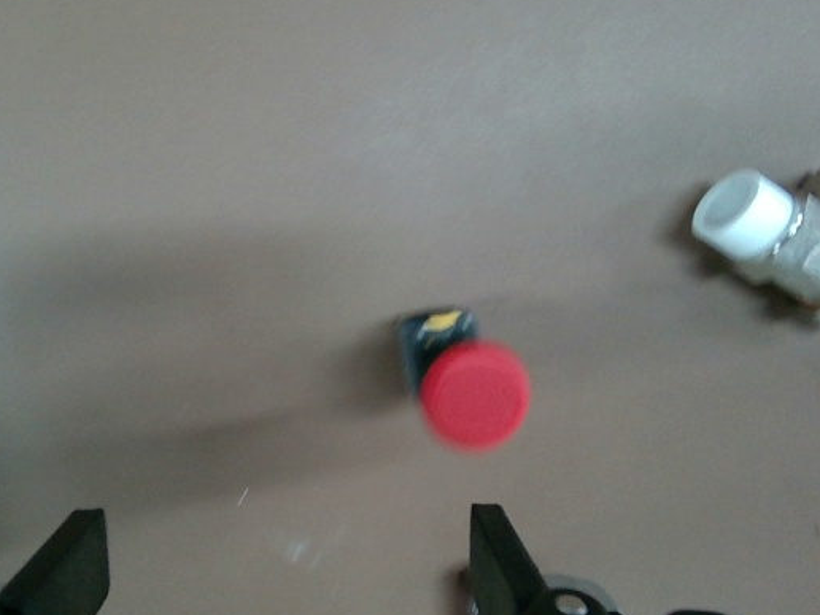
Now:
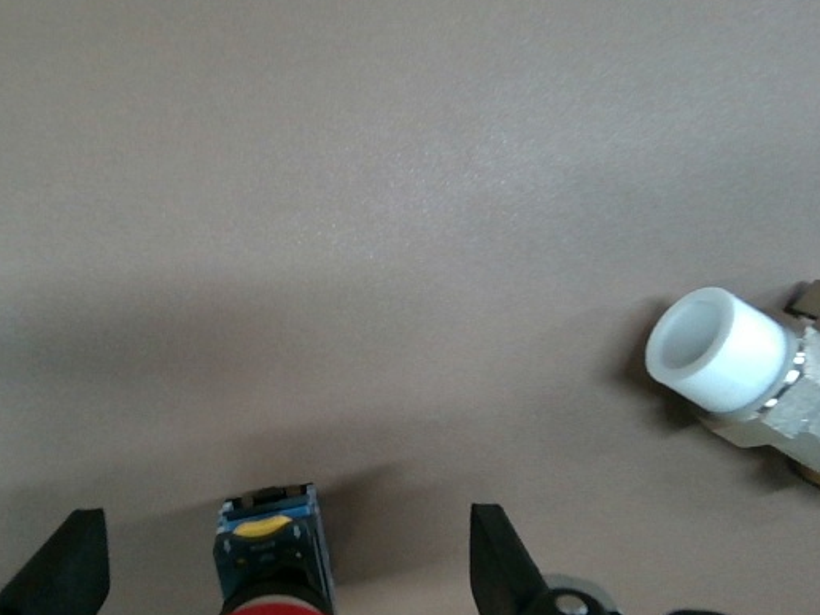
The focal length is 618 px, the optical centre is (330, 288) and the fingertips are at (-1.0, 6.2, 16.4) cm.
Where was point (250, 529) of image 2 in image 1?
[435, 321]
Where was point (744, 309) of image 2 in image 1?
[765, 185]
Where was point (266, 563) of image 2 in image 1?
[445, 343]
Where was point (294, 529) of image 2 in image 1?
[463, 322]
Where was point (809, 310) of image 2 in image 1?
[813, 188]
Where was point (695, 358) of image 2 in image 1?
[726, 221]
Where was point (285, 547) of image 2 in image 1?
[456, 334]
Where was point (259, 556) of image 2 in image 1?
[441, 341]
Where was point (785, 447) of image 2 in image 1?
[785, 283]
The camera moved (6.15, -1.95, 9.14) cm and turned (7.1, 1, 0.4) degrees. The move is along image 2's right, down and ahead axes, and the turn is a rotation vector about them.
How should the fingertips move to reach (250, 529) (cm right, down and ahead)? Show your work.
In image 1: (435, 321)
Lens distortion: small
Corrected for the turn = (435, 321) rotated by (-7.1, -1, -0.4) degrees = (426, 398)
Parallax in x = 426 − 250 = 176 px
Pixels from centre = 426 − 330 = 96 px
Depth = (focal length × move right − pixels from centre × move ahead) ÷ parallax = (618 × 6.15 − 96 × 9.14) ÷ 176 = (3800.7 − 877.44) ÷ 176 = 2923.26 ÷ 176 = 16.6 cm
Right of the camera = (x − centre x) × depth ÷ focal length = (250 − 330) × 16.6 ÷ 618 = -2.1 cm
Down from the camera = (y − centre y) × depth ÷ focal length = (529 − 288) × 16.6 ÷ 618 = 6.5 cm
From the fingertips = (right, down, depth) − fingertips = (-2.1, 6.5, 16.6) − (-1.0, 6.2, 16.4) = (-1.1, 0.3, 0.2) cm
If I closed now, would that point be between the fingertips? yes
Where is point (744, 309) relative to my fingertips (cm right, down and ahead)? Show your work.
In image 1: (765, 185)
Lens distortion: small
Corrected for the turn = (765, 185) rotated by (-7.1, -1, -0.4) degrees = (743, 260)
Parallax in y = 260 − 309 = -49 px
Pixels from centre = 260 − 288 = -28 px
Depth = (focal length × move down − pixels from centre × move ahead) ÷ parallax = (618 × (-1.95) − (-28) × 9.14) ÷ (-49) = (-1205.1 − (-255.92)) ÷ (-49) = -949.18 ÷ (-49) = 19.4 cm
Right of the camera = (x − centre x) × depth ÷ focal length = (744 − 330) × 19.4 ÷ 618 = 13.0 cm
Down from the camera = (y − centre y) × depth ÷ focal length = (309 − 288) × 19.4 ÷ 618 = 0.7 cm
From the fingertips = (right, down, depth) − fingertips = (13.0, 0.7, 19.4) − (-1.0, 6.2, 16.4) = (14.0, -5.5, 3.0) cm
If I closed now, would that point be between the fingertips? no
